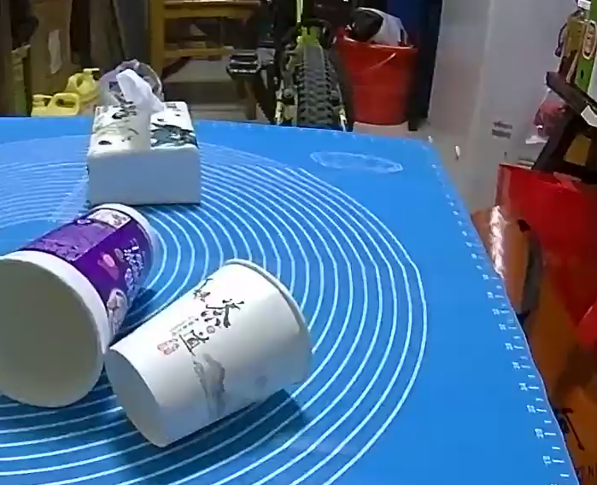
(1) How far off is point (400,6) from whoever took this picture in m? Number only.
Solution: 2.306
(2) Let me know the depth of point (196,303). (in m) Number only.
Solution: 0.281
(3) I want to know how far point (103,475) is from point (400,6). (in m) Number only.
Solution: 2.333
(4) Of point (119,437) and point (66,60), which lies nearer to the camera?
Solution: point (119,437)
